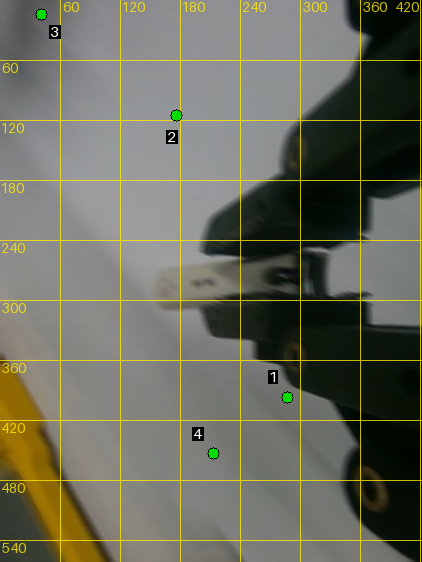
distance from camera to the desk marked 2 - 250 millimeters
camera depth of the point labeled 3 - 351 millimeters
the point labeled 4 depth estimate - 192 millimeters
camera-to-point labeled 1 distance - 180 millimeters
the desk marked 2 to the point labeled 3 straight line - 206 millimeters
